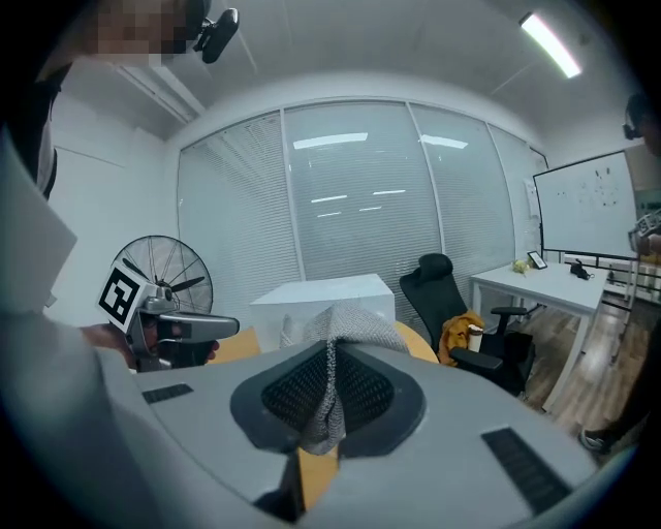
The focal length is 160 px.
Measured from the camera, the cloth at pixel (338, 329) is 4 inches away.
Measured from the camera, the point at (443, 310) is 34 inches away.
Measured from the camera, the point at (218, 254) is 42 inches away.
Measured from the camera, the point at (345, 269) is 43 inches away.
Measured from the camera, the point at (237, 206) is 41 inches away.
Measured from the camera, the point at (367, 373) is 3 inches away.
